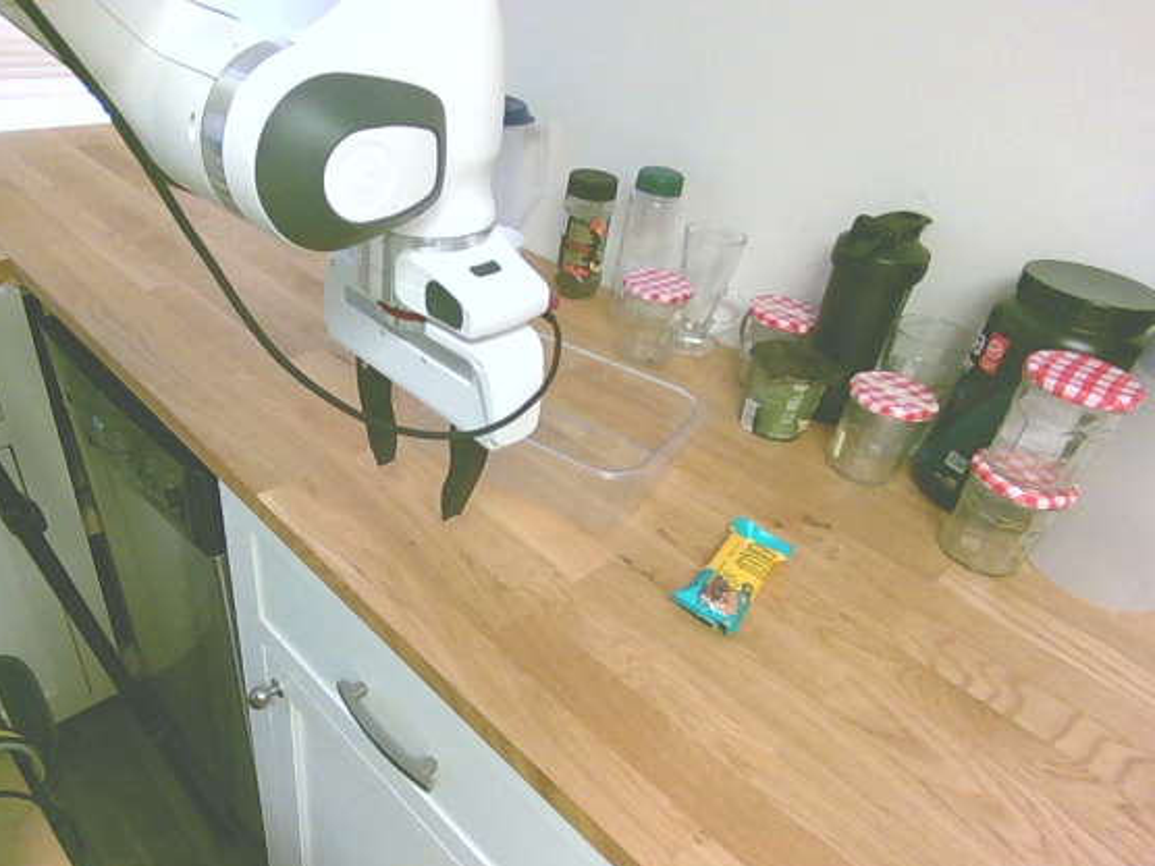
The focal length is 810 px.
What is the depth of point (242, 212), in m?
0.421
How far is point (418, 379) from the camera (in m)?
0.554
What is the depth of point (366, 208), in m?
0.402
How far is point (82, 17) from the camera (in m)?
0.380
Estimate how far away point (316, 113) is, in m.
0.368
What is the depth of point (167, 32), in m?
0.413
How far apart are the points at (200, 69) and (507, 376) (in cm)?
22.6
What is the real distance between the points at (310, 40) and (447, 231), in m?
0.123
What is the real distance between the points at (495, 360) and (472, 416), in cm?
5.2
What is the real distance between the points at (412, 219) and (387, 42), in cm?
8.2
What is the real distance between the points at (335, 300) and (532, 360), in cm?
17.8
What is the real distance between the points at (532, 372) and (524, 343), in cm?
2.0
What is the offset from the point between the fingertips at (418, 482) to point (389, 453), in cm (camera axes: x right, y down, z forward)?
-2.5, -2.4, 1.9
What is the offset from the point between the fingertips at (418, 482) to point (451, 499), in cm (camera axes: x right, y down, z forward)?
2.9, 1.3, -4.7
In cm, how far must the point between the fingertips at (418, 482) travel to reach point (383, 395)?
7.4
